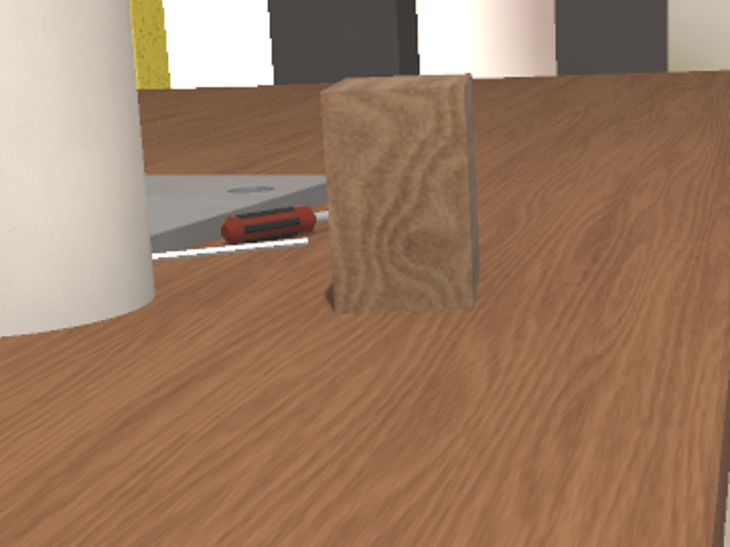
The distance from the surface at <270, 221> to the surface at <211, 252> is 3.2 cm.
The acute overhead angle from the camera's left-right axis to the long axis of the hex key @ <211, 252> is 19 degrees.
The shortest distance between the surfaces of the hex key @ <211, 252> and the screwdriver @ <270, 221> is 0.8 cm.
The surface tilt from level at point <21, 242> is 89 degrees.
